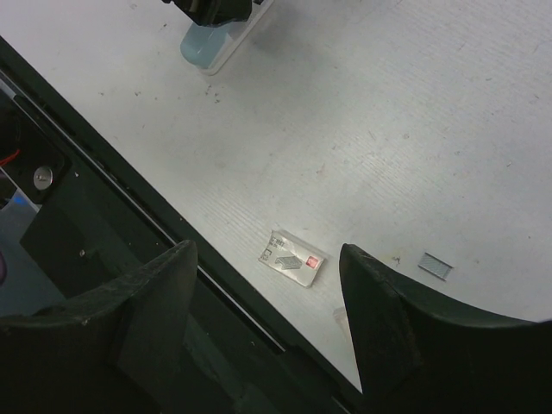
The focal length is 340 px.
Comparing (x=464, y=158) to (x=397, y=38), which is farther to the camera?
(x=397, y=38)

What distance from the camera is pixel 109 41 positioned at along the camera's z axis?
39.3 centimetres

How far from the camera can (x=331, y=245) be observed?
0.303 meters

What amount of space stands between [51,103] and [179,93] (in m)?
0.186

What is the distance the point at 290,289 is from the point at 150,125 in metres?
0.229

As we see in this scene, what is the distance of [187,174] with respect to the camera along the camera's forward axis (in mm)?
352

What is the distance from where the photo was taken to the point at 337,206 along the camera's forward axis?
303 mm

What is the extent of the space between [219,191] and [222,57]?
13.7cm

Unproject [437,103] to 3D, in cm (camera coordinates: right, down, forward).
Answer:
(13.8, -8.6, 28.4)

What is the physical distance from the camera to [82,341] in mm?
59

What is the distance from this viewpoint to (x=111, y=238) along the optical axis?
0.375m

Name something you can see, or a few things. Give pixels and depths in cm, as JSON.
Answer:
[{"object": "stapler", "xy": [203, 47], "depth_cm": 31.3}]

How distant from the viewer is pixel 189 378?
0.336 meters

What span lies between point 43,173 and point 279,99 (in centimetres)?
29.8

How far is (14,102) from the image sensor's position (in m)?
0.430

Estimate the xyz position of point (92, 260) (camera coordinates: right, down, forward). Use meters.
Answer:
(-0.204, 0.062, 0.379)

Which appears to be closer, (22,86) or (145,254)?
(145,254)

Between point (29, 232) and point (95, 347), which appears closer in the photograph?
point (95, 347)
